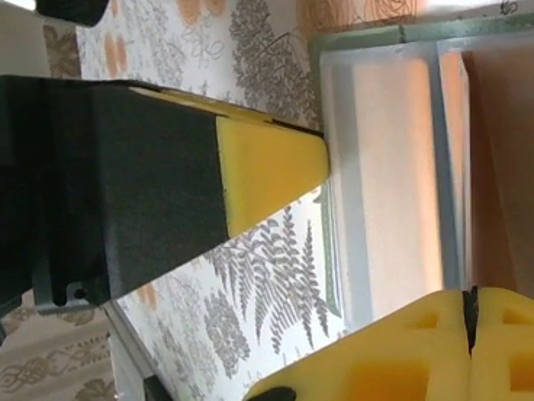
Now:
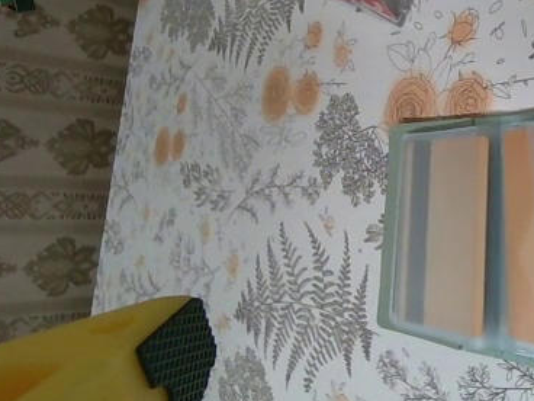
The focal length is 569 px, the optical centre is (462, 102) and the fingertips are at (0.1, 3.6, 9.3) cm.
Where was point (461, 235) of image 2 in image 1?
[401, 214]
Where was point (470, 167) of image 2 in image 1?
[400, 111]
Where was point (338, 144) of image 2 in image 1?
[256, 58]
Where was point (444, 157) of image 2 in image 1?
[372, 90]
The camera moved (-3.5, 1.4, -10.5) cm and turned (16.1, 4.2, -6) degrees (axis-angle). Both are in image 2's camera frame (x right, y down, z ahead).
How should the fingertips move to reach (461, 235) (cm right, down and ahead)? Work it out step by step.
Same point in image 1: (401, 214)
Lens distortion: small
Without the rotation = (401, 214) rotated by (-16.1, -4.2, 6) degrees = (328, 387)
Parallax in y = 387 - 235 = 152 px
Pixels from centre = 387 - 102 = 285 px
Depth = (focal length * move down - pixels from centre * move ahead) / parallax = (569 * 1.4 - 285 * (-10.5)) / 152 = (796.6 - (-2992.5)) / 152 = 3789.1 / 152 = 24.9 cm
Right of the camera = (x - centre x) * depth / focal length = (461 - 462) * 24.9 / 569 = 0.0 cm
Down from the camera = (y - centre y) * depth / focal length = (235 - 102) * 24.9 / 569 = 5.8 cm
From the fingertips = (right, down, depth) - fingertips = (0.0, 5.8, 24.9) - (0.1, 3.6, 9.3) = (-0.1, 2.2, 15.6) cm
Between the fingers? no
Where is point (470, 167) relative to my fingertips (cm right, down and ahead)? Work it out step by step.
Same point in image 1: (400, 111)
Lens distortion: small
Without the rotation = (400, 111) rotated by (-16.1, -4.2, 6) degrees = (344, 267)
Parallax in x = 344 - 470 = -126 px
Pixels from centre = 344 - 462 = -118 px
Depth = (focal length * move right - pixels from centre * move ahead) / parallax = (569 * (-3.5) - (-118) * (-10.5)) / (-126) = (-1991.5 - 1239) / (-126) = -3230.5 / (-126) = 25.6 cm
Right of the camera = (x - centre x) * depth / focal length = (470 - 462) * 25.6 / 569 = 0.4 cm
Down from the camera = (y - centre y) * depth / focal length = (167 - 102) * 25.6 / 569 = 2.9 cm
From the fingertips = (right, down, depth) - fingertips = (0.4, 2.9, 25.6) - (0.1, 3.6, 9.3) = (0.3, -0.7, 16.3) cm
Between the fingers? no
